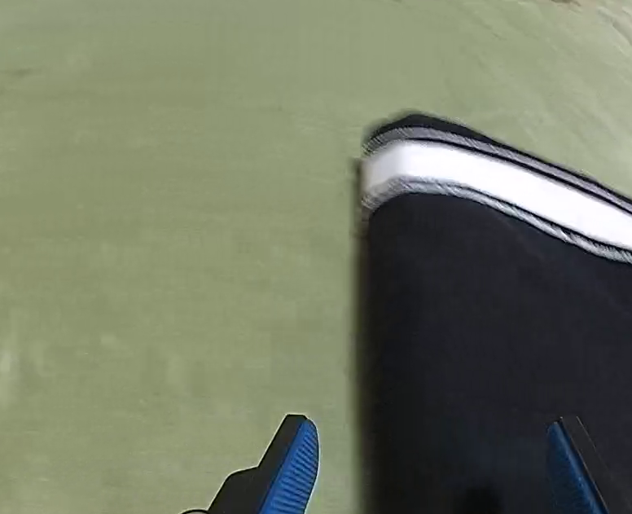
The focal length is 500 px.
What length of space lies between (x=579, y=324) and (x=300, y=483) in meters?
0.16

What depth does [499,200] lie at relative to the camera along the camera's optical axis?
0.23m

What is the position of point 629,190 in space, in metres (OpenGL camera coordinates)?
(0.245, 0.059, -0.339)

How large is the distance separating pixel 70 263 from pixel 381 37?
1.027 feet

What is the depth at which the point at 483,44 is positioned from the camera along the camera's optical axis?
0.44 meters

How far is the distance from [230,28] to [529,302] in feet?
1.00

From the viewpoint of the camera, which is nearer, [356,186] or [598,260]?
[598,260]

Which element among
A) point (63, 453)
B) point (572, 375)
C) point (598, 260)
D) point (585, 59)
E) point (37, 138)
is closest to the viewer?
point (63, 453)

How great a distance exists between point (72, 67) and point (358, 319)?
269 mm

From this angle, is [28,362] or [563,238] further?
[563,238]

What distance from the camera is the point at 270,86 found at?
0.32 m

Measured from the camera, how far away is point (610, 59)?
536 millimetres

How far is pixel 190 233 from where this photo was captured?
23.1cm

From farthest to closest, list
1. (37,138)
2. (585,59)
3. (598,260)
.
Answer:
(585,59) → (37,138) → (598,260)

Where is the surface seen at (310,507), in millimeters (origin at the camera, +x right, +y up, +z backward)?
(-5, -87, -161)

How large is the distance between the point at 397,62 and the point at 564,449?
1.138ft

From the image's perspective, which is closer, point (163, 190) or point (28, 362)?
point (28, 362)

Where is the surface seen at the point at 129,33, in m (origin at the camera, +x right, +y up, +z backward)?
(-0.151, 0.170, -0.342)

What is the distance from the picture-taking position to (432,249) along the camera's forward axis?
20.8cm

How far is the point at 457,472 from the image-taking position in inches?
6.16

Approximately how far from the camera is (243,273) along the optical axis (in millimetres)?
222

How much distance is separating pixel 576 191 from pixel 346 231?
0.434ft

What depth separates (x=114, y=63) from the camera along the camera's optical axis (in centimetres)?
31.4
